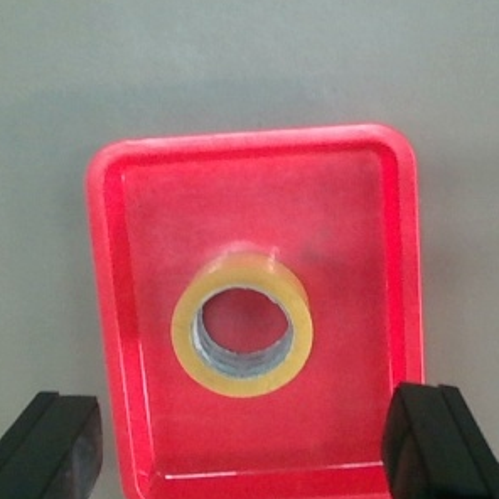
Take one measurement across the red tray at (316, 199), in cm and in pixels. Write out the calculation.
True span ≈ 26.5 cm
Opposite edges: (103, 333), (418, 312)
Span in the image = √((418 - 103)² + (333 - 312)²) = 316 px
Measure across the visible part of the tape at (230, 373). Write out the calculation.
True span ≈ 11.1 cm
Opposite edges: (172, 325), (311, 325)
Span in the image = 311 - 172 = 139 px
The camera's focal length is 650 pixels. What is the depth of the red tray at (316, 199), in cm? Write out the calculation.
Depth = focal length × true span / span in the image = 650 × 26.5 / 316 = 54.5 cm
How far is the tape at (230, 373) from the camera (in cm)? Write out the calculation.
Depth = focal length × true span / span in the image = 650 × 11.1 / 139 = 51.9 cm
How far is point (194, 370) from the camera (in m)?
0.531
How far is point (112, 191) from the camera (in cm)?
54.0
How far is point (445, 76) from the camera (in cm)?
54.3
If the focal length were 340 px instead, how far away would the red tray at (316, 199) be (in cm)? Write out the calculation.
Depth = focal length × true span / span in the image = 340 × 26.5 / 316 = 28.5 cm
